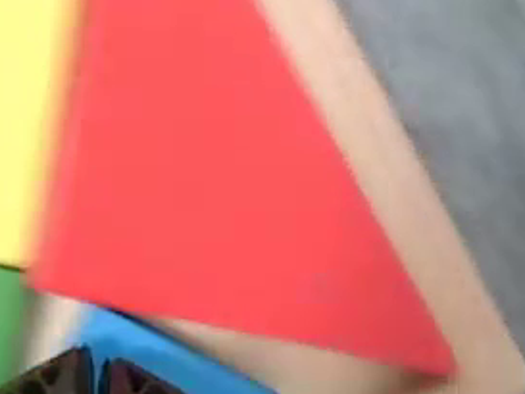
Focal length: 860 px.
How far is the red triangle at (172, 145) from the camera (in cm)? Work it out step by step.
Actual span ~ 4.2 cm
Endpoints: (45, 216), (298, 77)
Apparent span = sqrt((298 - 45)**2 + (216 - 77)**2) = 289 px
Distance = focal length * actual span / apparent span = 860 * 4.2 / 289 = 12.5 cm
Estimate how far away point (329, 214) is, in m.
0.130
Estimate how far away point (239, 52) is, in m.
0.124
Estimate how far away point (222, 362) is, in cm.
13.7
